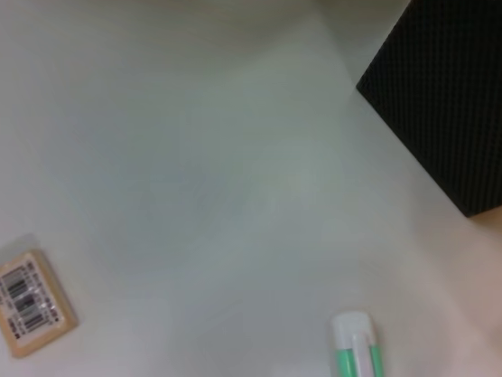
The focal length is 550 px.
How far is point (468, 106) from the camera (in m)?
0.177
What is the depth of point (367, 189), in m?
0.222
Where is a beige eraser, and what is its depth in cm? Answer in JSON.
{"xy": [24, 296], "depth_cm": 19.7}
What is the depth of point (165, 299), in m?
0.206
